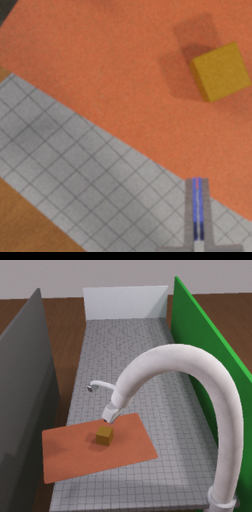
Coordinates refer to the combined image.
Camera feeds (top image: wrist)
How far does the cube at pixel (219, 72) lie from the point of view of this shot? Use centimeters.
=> Close to 22.7 cm.
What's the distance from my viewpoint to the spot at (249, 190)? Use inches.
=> About 11.3 in.
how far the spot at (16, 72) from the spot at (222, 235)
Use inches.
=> Around 14.3 in, point to point.
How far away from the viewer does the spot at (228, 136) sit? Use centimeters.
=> Around 28.5 cm.
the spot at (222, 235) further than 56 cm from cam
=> No.
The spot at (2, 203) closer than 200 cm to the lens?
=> Yes.
